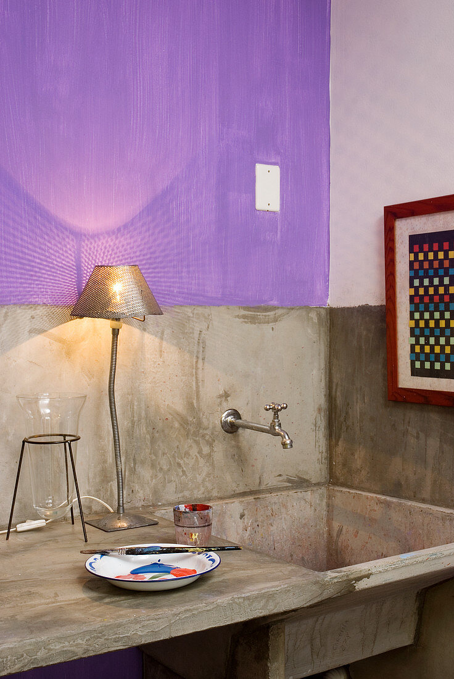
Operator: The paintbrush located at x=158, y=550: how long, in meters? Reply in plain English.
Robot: In real life, the paintbrush located at x=158, y=550 is about 0.30 m long.
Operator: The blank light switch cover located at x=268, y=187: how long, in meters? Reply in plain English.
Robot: In real life, the blank light switch cover located at x=268, y=187 is about 0.12 m long.
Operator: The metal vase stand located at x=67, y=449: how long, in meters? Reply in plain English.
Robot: In real life, the metal vase stand located at x=67, y=449 is about 0.24 m long.
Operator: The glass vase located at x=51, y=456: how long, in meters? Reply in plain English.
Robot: In real life, the glass vase located at x=51, y=456 is about 0.26 m long.
